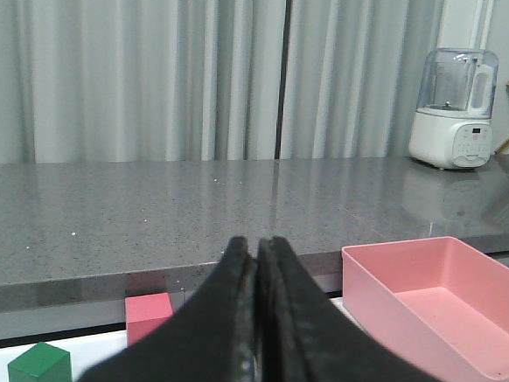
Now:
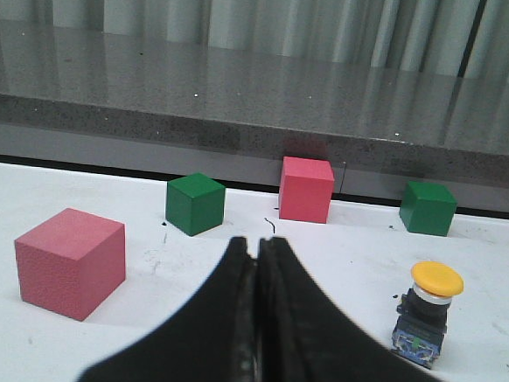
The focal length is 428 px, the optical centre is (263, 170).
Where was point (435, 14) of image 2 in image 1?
[247, 110]
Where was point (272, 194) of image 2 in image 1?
[120, 333]
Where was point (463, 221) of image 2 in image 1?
hidden
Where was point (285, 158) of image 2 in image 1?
[126, 300]
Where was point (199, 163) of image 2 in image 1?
[40, 321]
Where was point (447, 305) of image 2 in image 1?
out of view
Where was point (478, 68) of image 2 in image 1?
[290, 149]
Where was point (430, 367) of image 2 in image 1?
out of view
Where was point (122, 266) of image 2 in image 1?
out of view
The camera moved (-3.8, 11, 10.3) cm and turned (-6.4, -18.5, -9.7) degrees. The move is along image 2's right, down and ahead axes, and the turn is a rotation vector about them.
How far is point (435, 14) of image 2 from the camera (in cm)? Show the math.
Same point in image 1: (247, 110)
Lens distortion: small
Without the rotation = (247, 110) rotated by (6.4, 18.5, 9.7) degrees = (405, 66)
Parallax in y = 66 - 14 = 52 px
Pixels from centre = 66 - 170 = -104 px
Depth = (focal length × move down - pixels from centre × move ahead) / parallax = (428 × 11 - (-104) × 10.3) / 52 = (4708 - (-1071.2)) / 52 = 5779.2 / 52 = 111.1 cm
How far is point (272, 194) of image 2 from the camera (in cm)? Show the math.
Same point in image 1: (120, 333)
Lens distortion: small
Without the rotation = (120, 333) rotated by (6.4, 18.5, 9.7) degrees = (246, 260)
Parallax in y = 260 - 194 = 66 px
Pixels from centre = 260 - 170 = 90 px
Depth = (focal length × move down - pixels from centre × move ahead) / parallax = (428 × 11 - 90 × 10.3) / 66 = (4708 - 927) / 66 = 3781 / 66 = 57.3 cm
